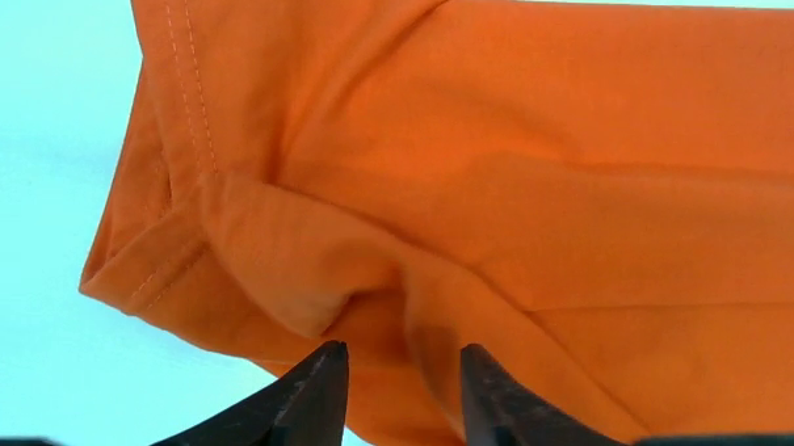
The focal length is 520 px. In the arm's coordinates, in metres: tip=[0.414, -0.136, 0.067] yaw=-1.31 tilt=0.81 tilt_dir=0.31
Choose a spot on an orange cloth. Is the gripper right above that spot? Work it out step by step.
Orange cloth: at (410, 173)
Going straight down, the gripper lands at: (412, 335)
Offset right in the picture ~ -0.001 m
Offset up in the picture ~ 0.057 m
Picture right, in the arm's axes = (cos(yaw), sin(yaw)) = (cos(-1.31), sin(-1.31)) = (0.258, -0.966)
Picture up, in the arm's axes = (-sin(yaw), cos(yaw)) = (0.966, 0.258)
Move = offset right * picture right + offset up * picture up = -0.001 * (0.258, -0.966) + 0.057 * (0.966, 0.258) = (0.055, 0.016) m
Target = tip + move = (0.414, -0.136) + (0.055, 0.016) = (0.469, -0.120) m
Distance to move = sqrt(0.055**2 + 0.016**2) = 0.057 m
Lined up (within 0.02 m)? 0.057 >= 0.02, so no
